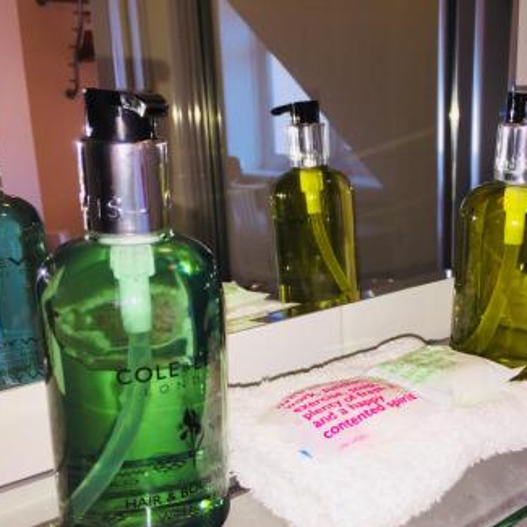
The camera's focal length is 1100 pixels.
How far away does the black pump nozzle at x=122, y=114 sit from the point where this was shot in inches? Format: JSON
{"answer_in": 16.0}
